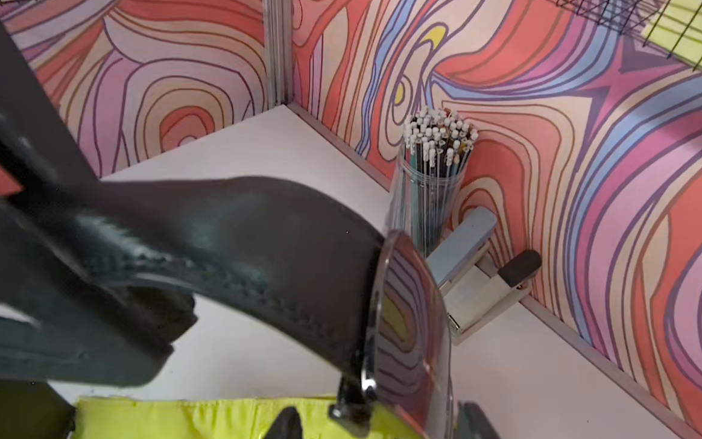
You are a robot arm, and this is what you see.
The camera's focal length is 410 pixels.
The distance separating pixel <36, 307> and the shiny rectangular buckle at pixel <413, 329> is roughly eight centimetres.
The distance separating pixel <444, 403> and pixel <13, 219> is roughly ten centimetres.
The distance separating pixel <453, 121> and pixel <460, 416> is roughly forty centimetres.
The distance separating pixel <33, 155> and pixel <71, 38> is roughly fifty-eight centimetres.
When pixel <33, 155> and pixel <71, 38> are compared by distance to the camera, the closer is pixel <33, 155>.
